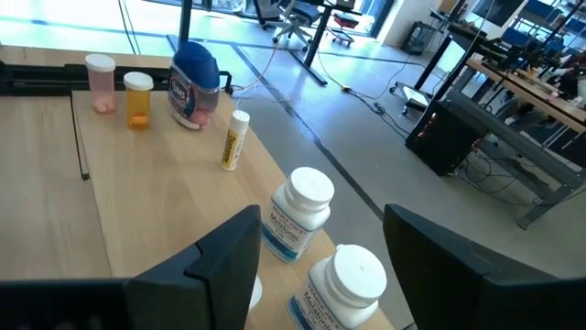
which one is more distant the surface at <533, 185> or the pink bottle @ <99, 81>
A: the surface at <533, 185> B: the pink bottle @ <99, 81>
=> A: the surface at <533, 185>
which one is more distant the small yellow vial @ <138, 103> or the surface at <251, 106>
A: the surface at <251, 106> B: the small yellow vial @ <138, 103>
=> A: the surface at <251, 106>
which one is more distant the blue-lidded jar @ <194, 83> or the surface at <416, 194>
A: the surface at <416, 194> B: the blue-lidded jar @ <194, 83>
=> A: the surface at <416, 194>
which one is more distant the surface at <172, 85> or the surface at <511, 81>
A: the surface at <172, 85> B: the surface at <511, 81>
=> B: the surface at <511, 81>
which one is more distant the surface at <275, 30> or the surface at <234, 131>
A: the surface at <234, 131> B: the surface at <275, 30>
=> B: the surface at <275, 30>
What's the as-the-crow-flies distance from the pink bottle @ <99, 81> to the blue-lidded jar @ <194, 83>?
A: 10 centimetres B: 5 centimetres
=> A: 10 centimetres
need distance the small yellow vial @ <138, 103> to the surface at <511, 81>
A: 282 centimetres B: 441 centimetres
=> A: 282 centimetres
